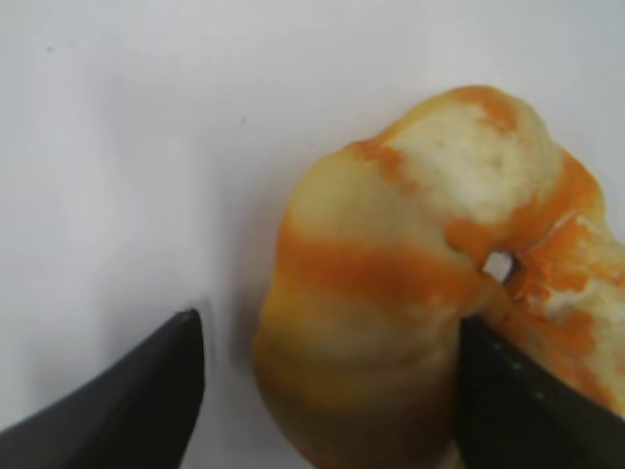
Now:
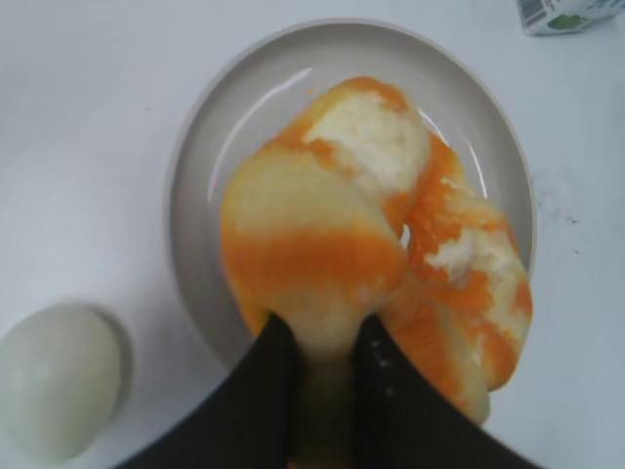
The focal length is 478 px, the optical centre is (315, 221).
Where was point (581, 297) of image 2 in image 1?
out of view
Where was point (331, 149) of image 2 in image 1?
moved
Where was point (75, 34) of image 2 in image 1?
out of view
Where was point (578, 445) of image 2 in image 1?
out of view
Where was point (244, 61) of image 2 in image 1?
out of view
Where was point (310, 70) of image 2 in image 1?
out of view
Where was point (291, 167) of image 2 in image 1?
moved
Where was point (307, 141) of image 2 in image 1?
moved
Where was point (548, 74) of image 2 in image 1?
out of view
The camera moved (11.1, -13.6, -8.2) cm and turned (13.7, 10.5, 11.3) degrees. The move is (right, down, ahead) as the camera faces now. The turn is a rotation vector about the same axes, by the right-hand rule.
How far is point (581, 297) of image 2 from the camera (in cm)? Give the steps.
In image 1: out of view, so can't triangulate
Estimated depth ~ 33.4 cm
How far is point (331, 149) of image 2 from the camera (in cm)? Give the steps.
In image 1: it moved, so can't triangulate
Estimated depth ~ 12.1 cm
